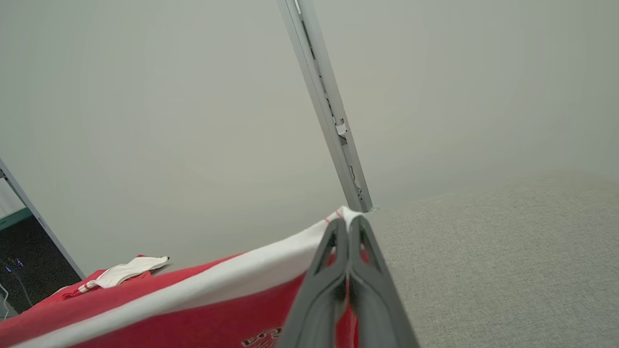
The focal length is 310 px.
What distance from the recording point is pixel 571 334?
20.2 centimetres

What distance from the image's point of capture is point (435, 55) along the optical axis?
69.9 cm

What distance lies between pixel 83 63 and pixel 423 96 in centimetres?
86.9

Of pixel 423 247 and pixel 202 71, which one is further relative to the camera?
pixel 202 71

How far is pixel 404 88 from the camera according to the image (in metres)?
0.74

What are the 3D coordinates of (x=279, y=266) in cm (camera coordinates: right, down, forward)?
(-1.1, 3.4, 11.3)

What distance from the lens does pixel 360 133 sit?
2.606 ft

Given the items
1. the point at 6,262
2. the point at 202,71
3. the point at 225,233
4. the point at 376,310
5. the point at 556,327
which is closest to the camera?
the point at 376,310

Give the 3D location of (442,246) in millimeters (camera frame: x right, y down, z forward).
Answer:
(163, 89, 358)

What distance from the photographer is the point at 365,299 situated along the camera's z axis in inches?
2.64

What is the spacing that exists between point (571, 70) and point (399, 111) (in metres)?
0.40

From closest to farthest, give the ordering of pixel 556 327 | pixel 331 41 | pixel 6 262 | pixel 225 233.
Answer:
pixel 556 327 < pixel 331 41 < pixel 225 233 < pixel 6 262

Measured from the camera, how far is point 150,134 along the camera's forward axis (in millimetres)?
893

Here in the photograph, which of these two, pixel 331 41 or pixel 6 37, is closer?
pixel 331 41

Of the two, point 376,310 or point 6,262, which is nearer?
point 376,310

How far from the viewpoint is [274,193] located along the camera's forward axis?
88.4 centimetres

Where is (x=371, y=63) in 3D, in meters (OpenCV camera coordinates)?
(0.146, -0.260, 0.734)

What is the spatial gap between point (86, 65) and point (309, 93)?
22.93 inches

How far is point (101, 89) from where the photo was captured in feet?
2.87

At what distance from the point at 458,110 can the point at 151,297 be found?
758 millimetres

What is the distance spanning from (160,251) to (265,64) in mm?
682

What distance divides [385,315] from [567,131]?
880 millimetres

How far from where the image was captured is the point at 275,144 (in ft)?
2.75
